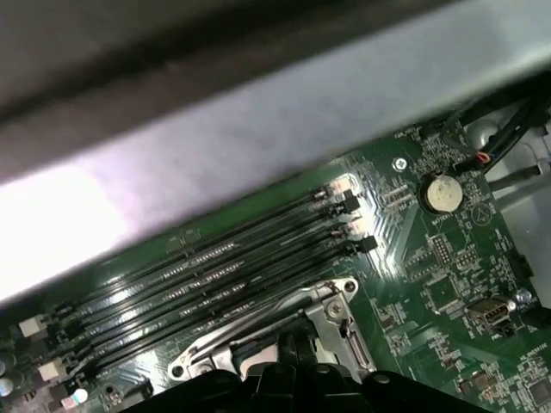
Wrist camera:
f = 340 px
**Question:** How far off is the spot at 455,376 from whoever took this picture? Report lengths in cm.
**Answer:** approximately 18.2 cm

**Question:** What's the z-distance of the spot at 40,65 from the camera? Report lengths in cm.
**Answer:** approximately 15.4 cm

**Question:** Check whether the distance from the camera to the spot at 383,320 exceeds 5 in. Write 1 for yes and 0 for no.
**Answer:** 1

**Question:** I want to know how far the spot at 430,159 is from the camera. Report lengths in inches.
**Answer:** approximately 7.3 in

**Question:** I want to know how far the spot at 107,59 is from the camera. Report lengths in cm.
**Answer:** approximately 15.5 cm

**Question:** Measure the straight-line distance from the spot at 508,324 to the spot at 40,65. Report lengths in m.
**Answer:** approximately 0.266 m

